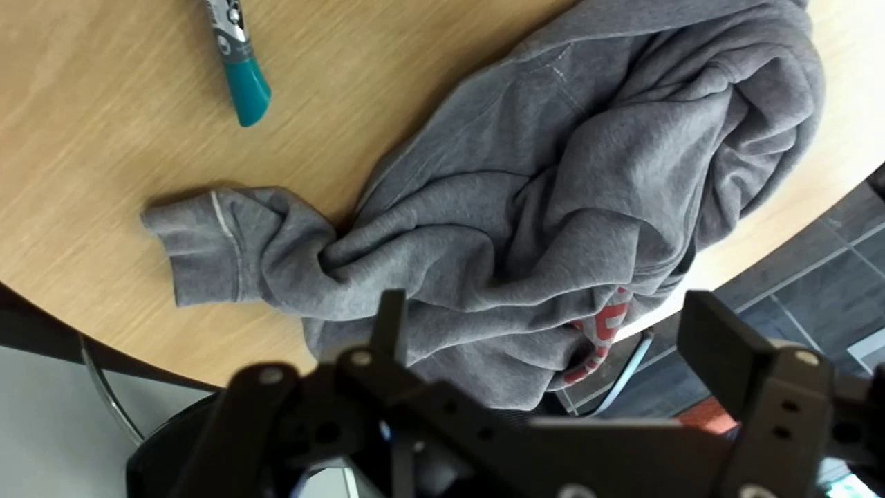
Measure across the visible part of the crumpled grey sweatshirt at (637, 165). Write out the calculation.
True span ≈ 40.0 cm
Endpoints: (303, 326), (823, 77)
Span in the image = √((823 - 303)² + (326 - 77)²) = 577 px
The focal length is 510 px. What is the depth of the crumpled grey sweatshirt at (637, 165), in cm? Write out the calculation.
Depth = focal length · true span / span in the image = 510 · 40.0 / 577 = 35.4 cm
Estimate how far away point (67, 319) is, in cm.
35.1
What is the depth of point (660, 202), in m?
0.34
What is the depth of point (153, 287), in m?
0.36
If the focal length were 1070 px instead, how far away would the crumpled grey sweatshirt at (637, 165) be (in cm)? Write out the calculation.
Depth = focal length · true span / span in the image = 1070 · 40.0 / 577 = 74.2 cm
